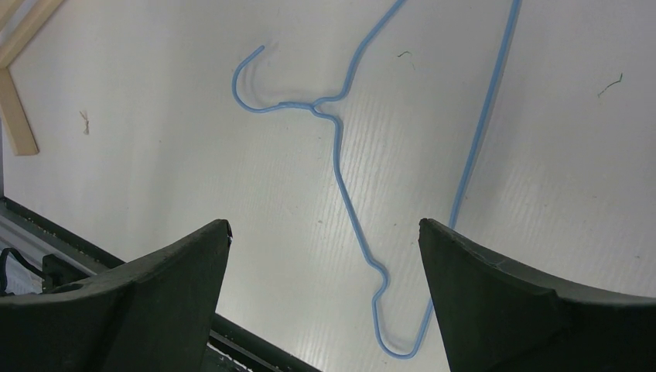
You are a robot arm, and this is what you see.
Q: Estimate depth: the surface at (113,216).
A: roughly 43.6cm
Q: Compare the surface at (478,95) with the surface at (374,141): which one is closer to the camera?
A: the surface at (478,95)
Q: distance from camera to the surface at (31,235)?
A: roughly 52.3cm
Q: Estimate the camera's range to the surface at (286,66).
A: roughly 30.2cm
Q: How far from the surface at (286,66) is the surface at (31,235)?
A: roughly 51.8cm
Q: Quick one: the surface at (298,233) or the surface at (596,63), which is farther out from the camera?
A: the surface at (298,233)
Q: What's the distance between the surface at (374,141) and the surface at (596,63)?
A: roughly 15.4cm
